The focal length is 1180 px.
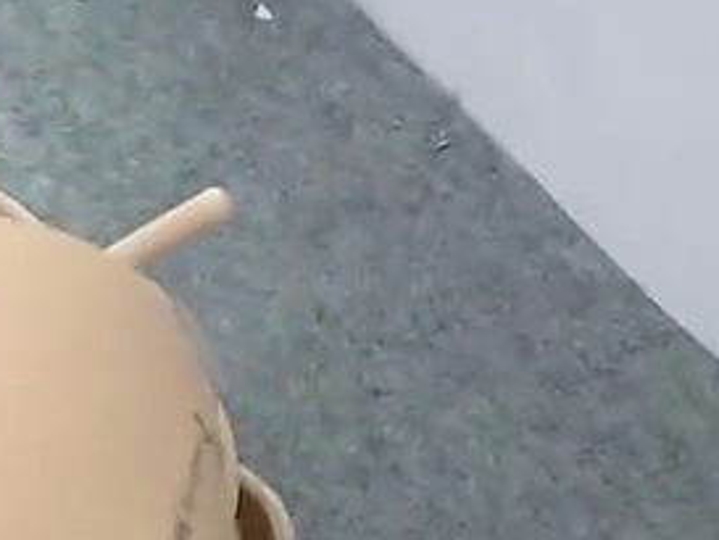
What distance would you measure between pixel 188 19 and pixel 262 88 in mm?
48

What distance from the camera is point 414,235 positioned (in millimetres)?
457

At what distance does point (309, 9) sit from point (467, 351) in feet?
0.63

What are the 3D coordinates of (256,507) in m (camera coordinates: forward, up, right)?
(0.169, -0.034, -0.015)

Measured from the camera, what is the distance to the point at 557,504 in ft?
1.27

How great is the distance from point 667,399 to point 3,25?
0.975ft

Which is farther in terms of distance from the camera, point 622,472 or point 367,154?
point 367,154

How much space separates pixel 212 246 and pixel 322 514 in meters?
0.12

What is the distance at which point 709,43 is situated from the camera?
0.41m

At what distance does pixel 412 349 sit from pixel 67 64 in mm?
183

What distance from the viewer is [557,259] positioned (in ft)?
1.53

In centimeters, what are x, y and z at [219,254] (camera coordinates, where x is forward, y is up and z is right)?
(42.9, 0.6, -5.0)

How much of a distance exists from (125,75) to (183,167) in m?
0.05

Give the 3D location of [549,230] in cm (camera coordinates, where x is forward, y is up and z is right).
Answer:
(47.5, 1.5, 7.5)

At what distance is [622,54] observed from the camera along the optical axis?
442 millimetres

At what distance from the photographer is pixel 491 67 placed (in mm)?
496

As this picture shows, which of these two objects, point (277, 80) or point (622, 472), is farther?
point (277, 80)

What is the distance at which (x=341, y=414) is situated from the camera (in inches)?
15.44

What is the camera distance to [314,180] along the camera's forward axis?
46.6cm

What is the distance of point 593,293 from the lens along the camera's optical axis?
457mm

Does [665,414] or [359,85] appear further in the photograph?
[359,85]
